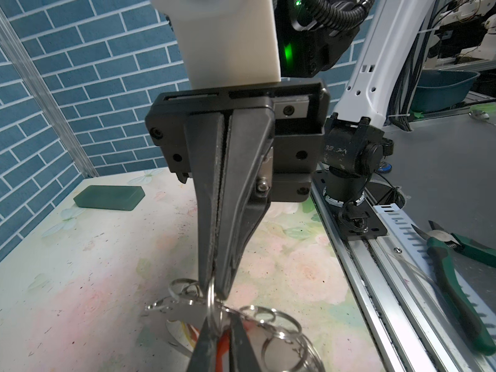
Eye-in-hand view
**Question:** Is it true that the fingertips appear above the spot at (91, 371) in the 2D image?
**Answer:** yes

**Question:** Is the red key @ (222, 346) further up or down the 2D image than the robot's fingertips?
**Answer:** down

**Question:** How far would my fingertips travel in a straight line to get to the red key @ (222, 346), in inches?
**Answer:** 0.5

